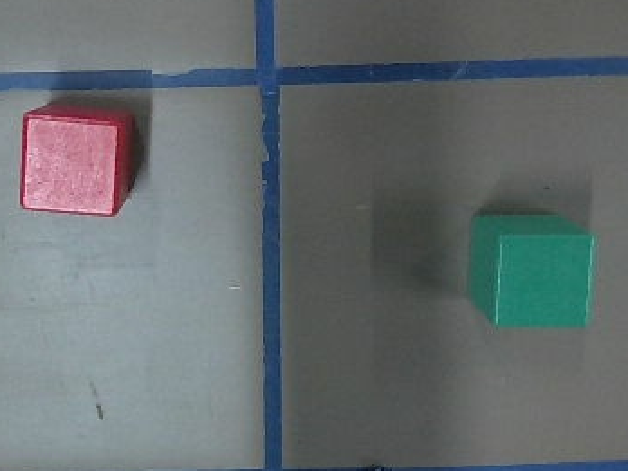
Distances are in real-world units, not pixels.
Point x=417, y=284 lies at a distance from point x=370, y=323 of about 4 centimetres.
Judging by eye, point x=489, y=35 is 46 centimetres from the camera.
In camera coordinates, point x=221, y=38 has a depth of 45 centimetres.
A string stretched from point x=489, y=35 to point x=257, y=177 would measure 15 centimetres.
The range from the camera to point x=370, y=323 is 50 centimetres.
